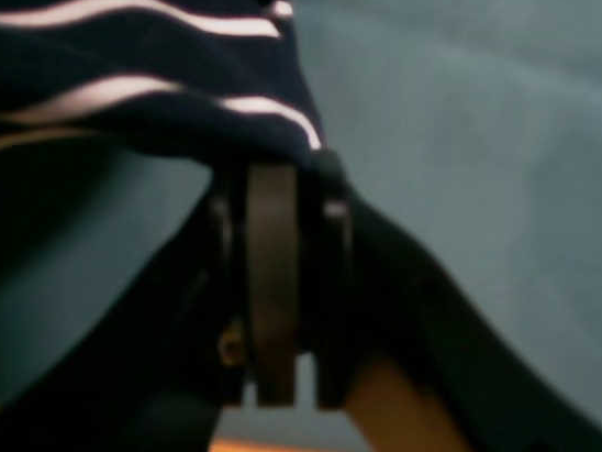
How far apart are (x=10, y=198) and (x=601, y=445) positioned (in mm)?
192

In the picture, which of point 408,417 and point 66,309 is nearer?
point 408,417

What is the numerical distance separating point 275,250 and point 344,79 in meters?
0.14

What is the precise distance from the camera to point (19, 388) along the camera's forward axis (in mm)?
204

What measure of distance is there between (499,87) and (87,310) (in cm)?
17.4

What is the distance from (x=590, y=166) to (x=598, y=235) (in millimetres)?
29

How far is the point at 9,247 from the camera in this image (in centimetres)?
20.0

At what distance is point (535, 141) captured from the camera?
9.47 inches

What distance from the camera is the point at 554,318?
0.814ft

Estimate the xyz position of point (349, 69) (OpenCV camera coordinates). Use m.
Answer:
(0.018, -0.057, 0.221)

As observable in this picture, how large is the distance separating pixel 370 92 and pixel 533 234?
88 millimetres

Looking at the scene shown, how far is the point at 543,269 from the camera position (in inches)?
9.66

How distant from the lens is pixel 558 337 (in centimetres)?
24.9

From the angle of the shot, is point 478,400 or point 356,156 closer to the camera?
point 478,400

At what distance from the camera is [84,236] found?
0.674ft

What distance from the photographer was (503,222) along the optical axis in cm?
23.9

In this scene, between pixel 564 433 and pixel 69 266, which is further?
pixel 69 266

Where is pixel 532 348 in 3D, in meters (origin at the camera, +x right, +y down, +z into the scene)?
(0.094, 0.050, 0.246)

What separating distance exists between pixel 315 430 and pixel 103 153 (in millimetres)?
128

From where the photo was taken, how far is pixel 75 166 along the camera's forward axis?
20.3cm

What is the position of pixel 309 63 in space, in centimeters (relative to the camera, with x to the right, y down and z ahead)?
(0.3, -5.9, 21.8)
